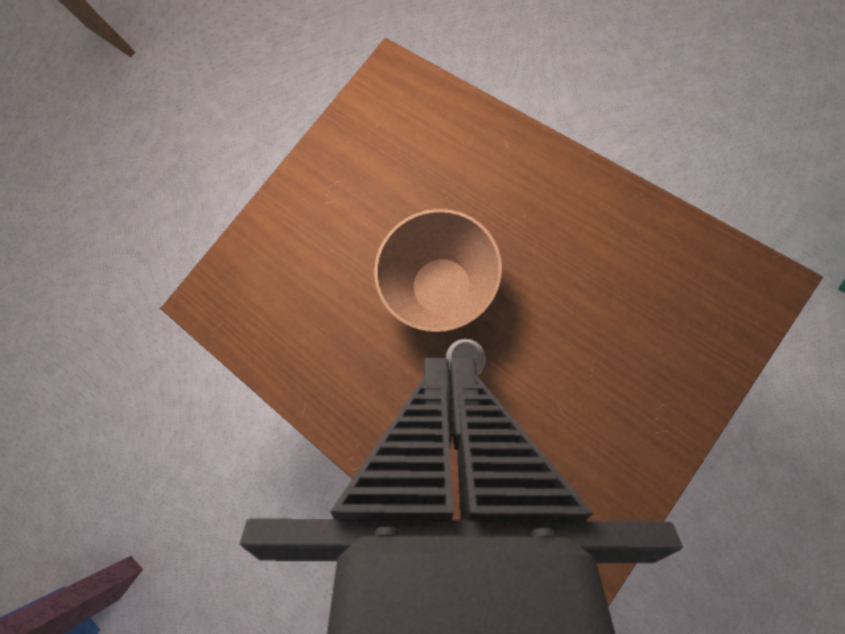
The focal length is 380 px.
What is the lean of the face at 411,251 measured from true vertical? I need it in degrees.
27 degrees
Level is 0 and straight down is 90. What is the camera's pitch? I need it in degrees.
77 degrees
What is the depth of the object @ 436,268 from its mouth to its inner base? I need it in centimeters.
8.0cm
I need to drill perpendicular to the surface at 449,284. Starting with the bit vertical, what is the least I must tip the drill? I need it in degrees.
0 degrees
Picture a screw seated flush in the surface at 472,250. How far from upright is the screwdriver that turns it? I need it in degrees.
64 degrees
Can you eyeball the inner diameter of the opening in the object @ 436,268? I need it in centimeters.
15.2cm
